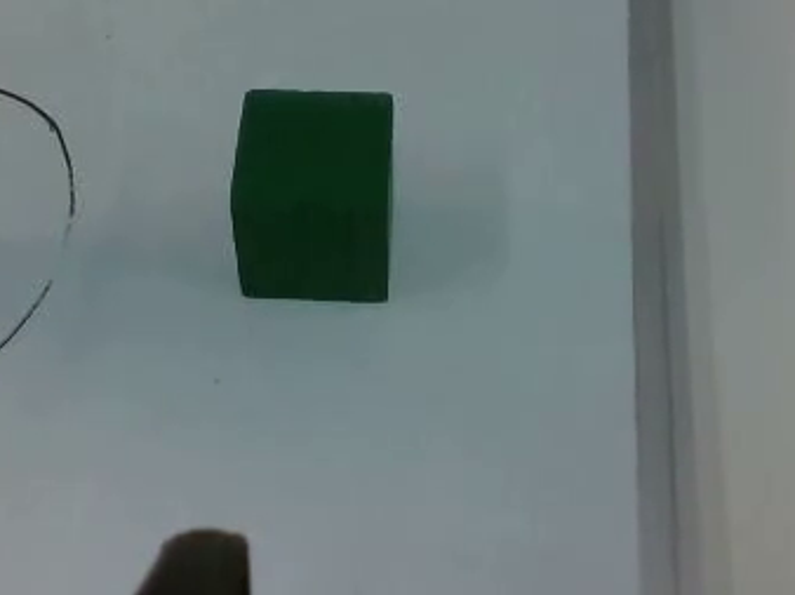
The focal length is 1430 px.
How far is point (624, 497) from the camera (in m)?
0.42
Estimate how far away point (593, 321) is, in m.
0.46
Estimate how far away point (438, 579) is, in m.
0.40
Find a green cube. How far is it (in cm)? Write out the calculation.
Pixel: (309, 194)
Edge pixels: (308, 298), (314, 93)
Size in pixels = √((314 - 308)² + (298 - 93)²) = 205 px
Physical size ≈ 6.6 cm
Distance from the camera = focal length · physical size / size in pixels = 1430 · 6.6 / 205 = 46.0 cm
